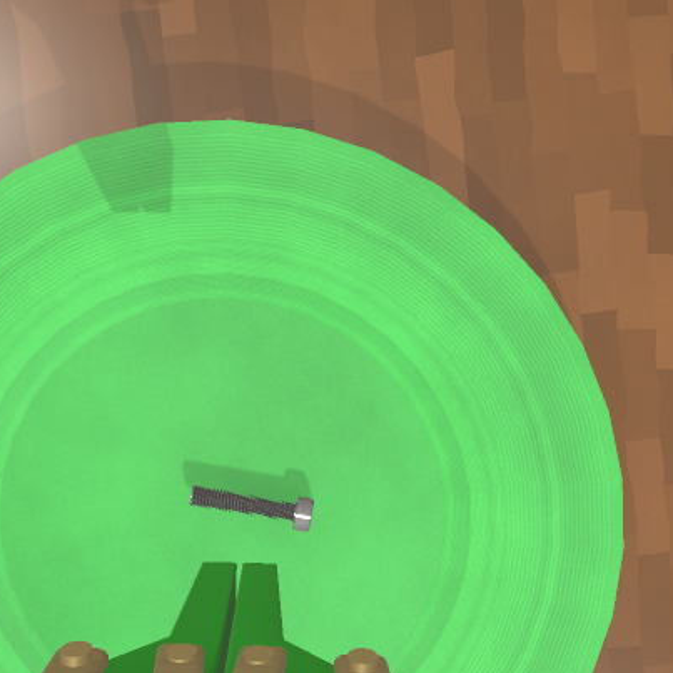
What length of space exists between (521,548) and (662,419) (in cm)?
5.5

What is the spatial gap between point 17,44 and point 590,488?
198 millimetres

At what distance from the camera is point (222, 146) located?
22.7cm

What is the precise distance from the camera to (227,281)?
239 mm

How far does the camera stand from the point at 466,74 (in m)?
0.241

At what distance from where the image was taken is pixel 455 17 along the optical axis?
23.9cm

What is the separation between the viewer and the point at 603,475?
237 mm

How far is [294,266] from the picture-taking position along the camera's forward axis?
0.236 meters

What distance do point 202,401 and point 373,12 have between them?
4.61 inches

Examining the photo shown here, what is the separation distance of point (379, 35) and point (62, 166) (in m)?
0.093

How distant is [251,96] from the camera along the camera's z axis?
0.788ft

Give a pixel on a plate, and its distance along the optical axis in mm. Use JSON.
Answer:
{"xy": [242, 379], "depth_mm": 244}

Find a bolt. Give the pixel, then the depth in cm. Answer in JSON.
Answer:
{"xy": [256, 506], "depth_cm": 24.0}

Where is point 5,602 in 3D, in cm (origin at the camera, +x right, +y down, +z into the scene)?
(-9.4, 7.6, 24.7)

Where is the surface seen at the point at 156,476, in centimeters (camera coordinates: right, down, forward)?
(-5.1, 4.0, 24.6)

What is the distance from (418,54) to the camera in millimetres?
240
